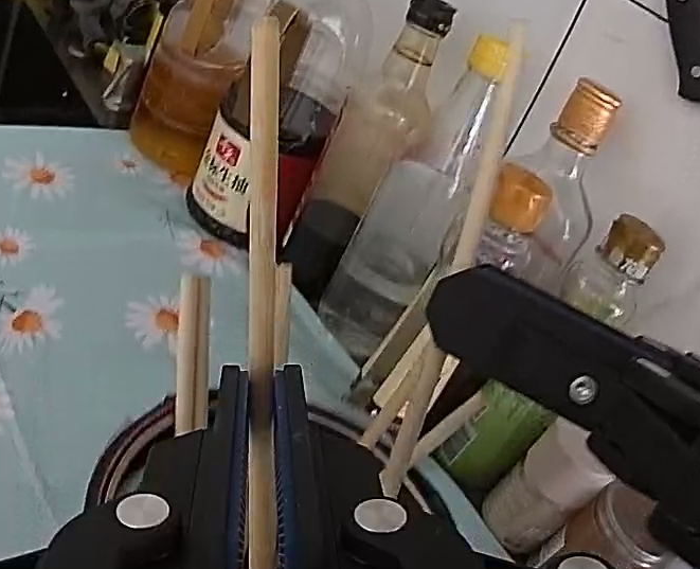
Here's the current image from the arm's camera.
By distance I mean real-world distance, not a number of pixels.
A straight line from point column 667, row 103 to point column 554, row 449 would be 21.8cm long.
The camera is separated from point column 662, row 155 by 36.8cm.
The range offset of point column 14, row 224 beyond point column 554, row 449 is 8.0cm.
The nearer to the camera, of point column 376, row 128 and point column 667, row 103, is point column 667, row 103.
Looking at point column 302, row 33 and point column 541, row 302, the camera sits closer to point column 541, row 302.
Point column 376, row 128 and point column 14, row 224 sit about 27.9cm from each other.
